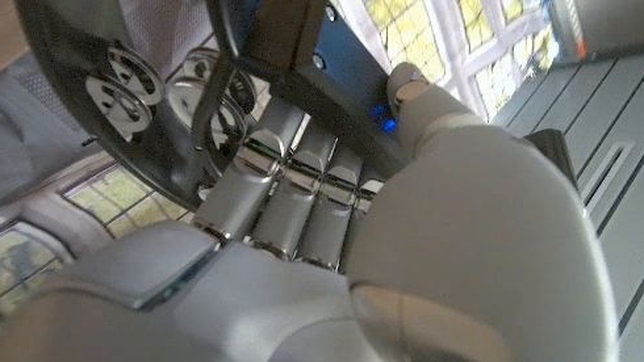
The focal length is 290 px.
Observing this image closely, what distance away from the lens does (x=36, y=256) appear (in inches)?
21.30

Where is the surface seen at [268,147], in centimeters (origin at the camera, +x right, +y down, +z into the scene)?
(-1.8, -1.1, 10.5)

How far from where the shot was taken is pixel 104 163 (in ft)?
1.912

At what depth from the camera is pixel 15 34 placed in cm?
41.6

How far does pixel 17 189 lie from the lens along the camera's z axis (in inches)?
20.77

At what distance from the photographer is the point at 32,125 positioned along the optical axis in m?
0.544

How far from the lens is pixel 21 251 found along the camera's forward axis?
0.532m

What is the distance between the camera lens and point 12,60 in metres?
0.457

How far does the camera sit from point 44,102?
0.549 m

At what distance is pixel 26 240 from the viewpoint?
53.0cm
